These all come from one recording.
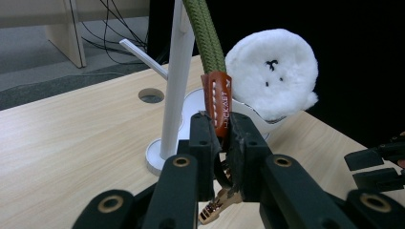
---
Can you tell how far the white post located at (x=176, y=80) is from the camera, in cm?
20.1
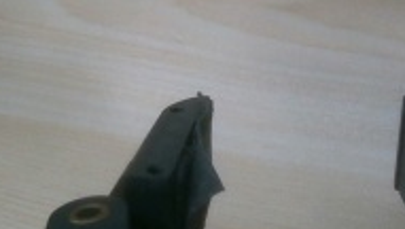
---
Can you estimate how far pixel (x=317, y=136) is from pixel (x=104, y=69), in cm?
10.4
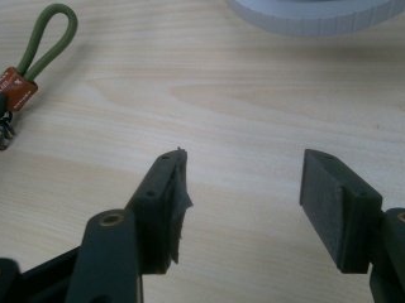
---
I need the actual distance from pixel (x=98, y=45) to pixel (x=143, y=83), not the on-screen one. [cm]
7.3
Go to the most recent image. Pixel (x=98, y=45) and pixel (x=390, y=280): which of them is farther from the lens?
pixel (x=98, y=45)
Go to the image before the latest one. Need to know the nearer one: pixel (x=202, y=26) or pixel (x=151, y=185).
pixel (x=151, y=185)
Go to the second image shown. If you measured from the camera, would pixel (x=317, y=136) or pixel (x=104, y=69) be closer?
pixel (x=317, y=136)
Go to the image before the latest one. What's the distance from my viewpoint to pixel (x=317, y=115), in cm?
16.6
